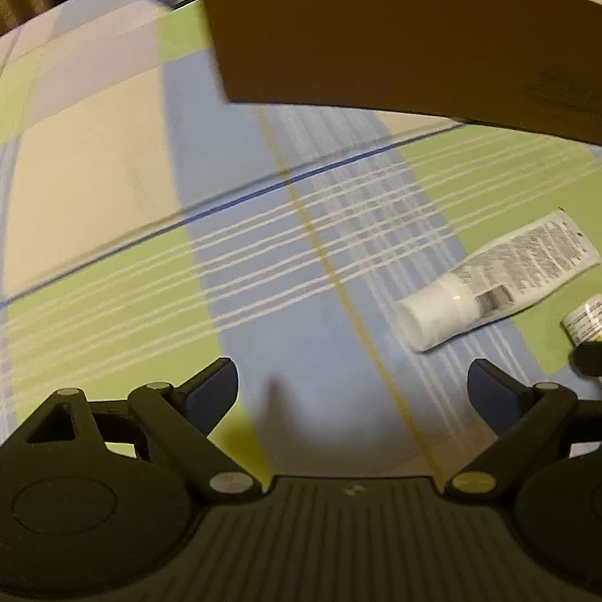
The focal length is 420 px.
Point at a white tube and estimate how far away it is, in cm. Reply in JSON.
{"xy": [519, 268], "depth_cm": 21.5}
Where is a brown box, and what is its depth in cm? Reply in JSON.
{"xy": [491, 17], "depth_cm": 19.9}
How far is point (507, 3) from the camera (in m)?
0.19
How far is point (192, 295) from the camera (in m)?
0.22
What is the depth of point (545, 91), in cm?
24.4
